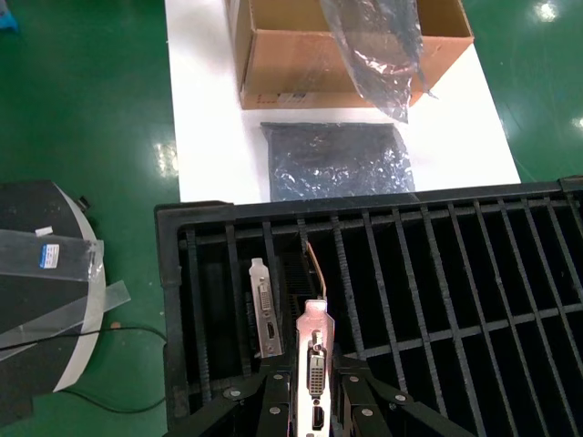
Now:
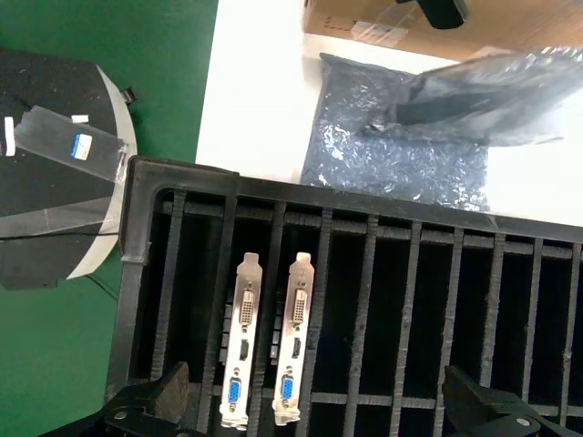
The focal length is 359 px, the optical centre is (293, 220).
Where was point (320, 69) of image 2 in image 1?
[263, 134]
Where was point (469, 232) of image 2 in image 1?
[402, 210]
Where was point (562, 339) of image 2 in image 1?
[491, 269]
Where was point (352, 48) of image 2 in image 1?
[281, 114]
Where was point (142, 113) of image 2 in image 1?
[97, 217]
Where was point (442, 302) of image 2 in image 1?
[401, 265]
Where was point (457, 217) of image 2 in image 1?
[391, 199]
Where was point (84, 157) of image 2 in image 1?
[53, 266]
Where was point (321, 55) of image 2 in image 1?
[261, 123]
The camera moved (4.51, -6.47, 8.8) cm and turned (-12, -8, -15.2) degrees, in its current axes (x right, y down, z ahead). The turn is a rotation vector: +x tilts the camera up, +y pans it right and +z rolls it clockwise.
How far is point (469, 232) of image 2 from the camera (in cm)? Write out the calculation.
Match in image 1: (402, 210)
Lens distortion: small
Corrected for the turn = (402, 210) rotated by (12, 8, 15.2) degrees = (471, 170)
Disparity in y = 170 - 232 = -62 px
Pixels from centre = 170 - 220 = -50 px
Depth = (focal length · move down - pixels from centre · move ahead) / disparity = (359 · (-6.47) - (-50) · 8.8) / (-62) = (-2322.73 - (-440)) / (-62) = -1882.73 / (-62) = 30.4 cm
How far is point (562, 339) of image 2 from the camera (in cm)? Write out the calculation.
Match in image 1: (491, 269)
Lens distortion: small
Corrected for the turn = (491, 269) rotated by (12, 8, 15.2) degrees = (544, 256)
Disparity in y = 256 - 339 = -83 px
Pixels from centre = 256 - 220 = 36 px
Depth = (focal length · move down - pixels from centre · move ahead) / disparity = (359 · (-6.47) - 36 · 8.8) / (-83) = (-2322.73 - 316.8) / (-83) = -2639.53 / (-83) = 31.8 cm
